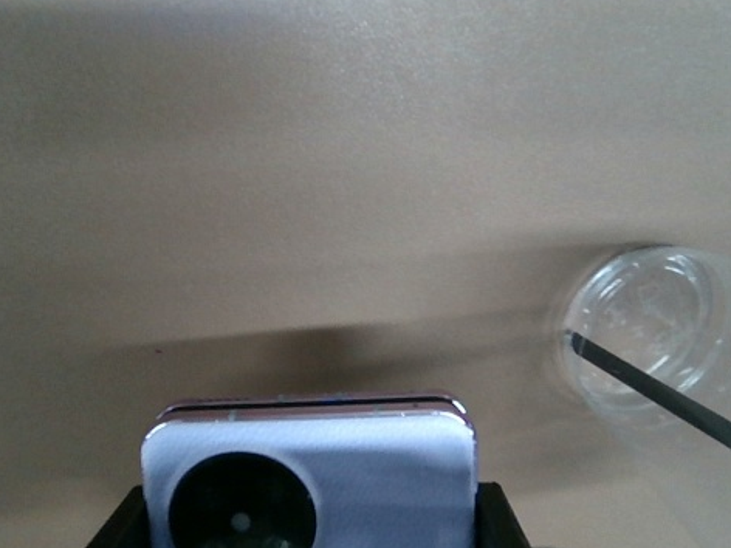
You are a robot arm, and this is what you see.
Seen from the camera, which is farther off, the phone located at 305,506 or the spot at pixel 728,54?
the spot at pixel 728,54
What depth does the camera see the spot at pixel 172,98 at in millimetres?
152 millimetres
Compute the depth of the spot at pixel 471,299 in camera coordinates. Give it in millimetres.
192 millimetres
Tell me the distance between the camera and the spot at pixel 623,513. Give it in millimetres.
245 millimetres
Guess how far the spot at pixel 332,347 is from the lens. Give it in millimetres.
188 millimetres
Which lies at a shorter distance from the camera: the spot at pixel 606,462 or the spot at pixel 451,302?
the spot at pixel 451,302
